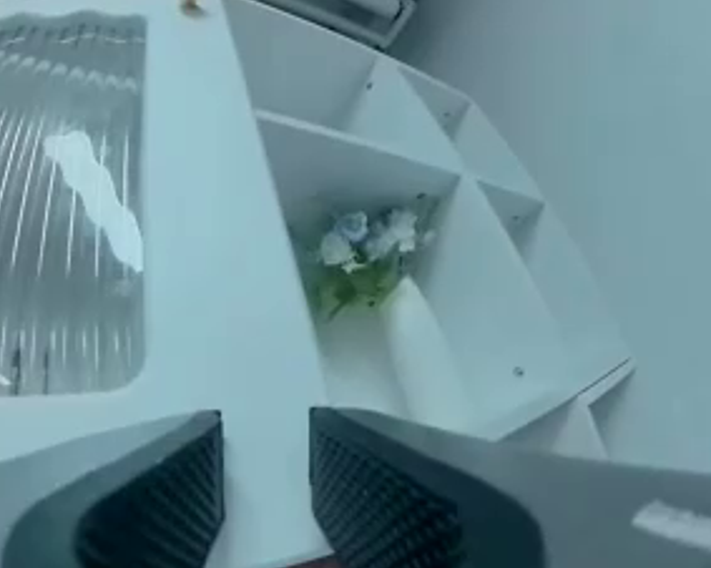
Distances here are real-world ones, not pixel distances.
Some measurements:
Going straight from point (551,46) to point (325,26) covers 76.3 centimetres.
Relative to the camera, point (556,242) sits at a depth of 73.6 centimetres.
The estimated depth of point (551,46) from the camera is 100.0 centimetres.
